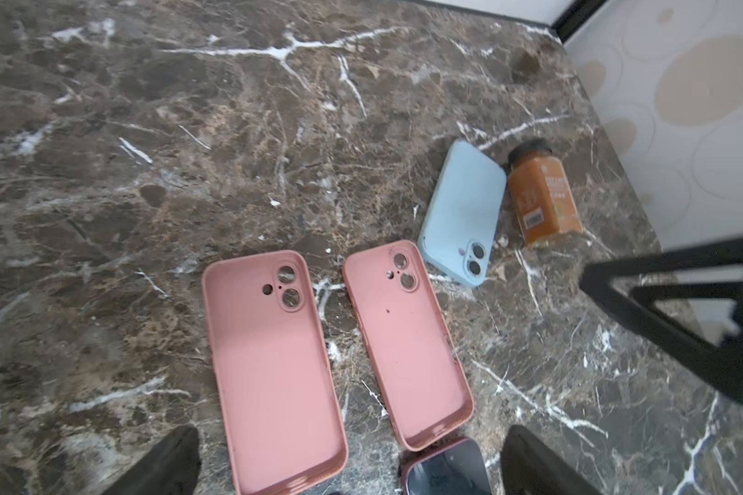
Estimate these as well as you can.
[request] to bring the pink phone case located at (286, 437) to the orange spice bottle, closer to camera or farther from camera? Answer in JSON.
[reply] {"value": "farther"}
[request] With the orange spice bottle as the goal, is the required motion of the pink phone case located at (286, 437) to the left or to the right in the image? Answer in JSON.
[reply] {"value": "right"}
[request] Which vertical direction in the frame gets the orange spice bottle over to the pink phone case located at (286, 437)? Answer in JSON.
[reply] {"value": "down"}
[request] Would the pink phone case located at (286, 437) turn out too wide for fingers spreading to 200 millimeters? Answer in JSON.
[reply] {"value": false}
